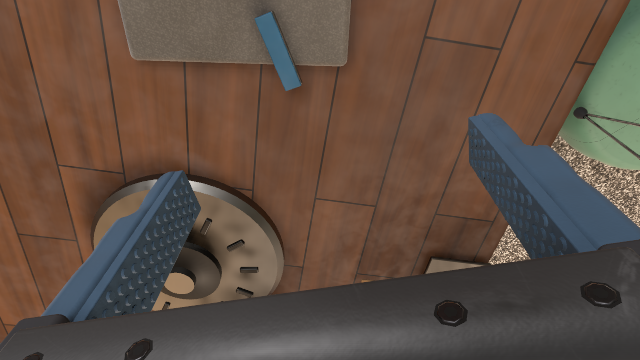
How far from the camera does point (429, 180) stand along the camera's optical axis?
1.566ft

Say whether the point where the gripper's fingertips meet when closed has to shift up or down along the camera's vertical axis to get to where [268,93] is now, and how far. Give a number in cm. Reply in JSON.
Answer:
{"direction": "up", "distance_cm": 8.9}

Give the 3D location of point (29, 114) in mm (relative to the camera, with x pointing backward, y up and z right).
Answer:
(-436, 74, -330)

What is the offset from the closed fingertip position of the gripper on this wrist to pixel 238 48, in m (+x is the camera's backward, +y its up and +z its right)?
(-0.227, 0.125, -0.082)

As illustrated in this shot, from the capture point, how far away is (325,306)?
63mm

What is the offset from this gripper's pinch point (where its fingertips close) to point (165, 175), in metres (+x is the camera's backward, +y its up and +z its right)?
(0.001, -0.004, -0.063)

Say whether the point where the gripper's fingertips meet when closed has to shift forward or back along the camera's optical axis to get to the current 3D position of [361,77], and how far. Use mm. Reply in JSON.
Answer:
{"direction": "forward", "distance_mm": 255}

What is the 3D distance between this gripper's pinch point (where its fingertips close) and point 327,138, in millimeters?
298

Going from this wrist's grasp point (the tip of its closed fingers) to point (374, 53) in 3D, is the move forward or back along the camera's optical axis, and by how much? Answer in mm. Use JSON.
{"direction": "forward", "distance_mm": 241}

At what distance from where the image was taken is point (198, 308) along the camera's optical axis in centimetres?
6.9

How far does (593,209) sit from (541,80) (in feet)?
1.253

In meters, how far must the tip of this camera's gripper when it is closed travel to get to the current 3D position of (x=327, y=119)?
0.289

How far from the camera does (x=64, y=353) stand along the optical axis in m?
0.067

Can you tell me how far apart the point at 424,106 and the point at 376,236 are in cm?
19.4

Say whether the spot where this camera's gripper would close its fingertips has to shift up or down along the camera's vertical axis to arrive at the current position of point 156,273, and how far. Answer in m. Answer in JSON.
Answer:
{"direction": "down", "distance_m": 0.036}

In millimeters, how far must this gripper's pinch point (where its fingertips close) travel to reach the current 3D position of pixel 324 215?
361

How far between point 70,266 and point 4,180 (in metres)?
0.154

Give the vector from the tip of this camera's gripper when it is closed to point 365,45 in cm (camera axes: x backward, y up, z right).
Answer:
(-23.7, 13.1, 4.4)

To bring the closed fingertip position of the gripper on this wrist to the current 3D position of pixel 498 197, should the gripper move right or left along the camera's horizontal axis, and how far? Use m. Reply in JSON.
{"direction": "right", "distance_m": 0.055}

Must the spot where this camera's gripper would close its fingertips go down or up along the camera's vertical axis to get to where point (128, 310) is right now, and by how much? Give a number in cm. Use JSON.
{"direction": "down", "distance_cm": 4.2}
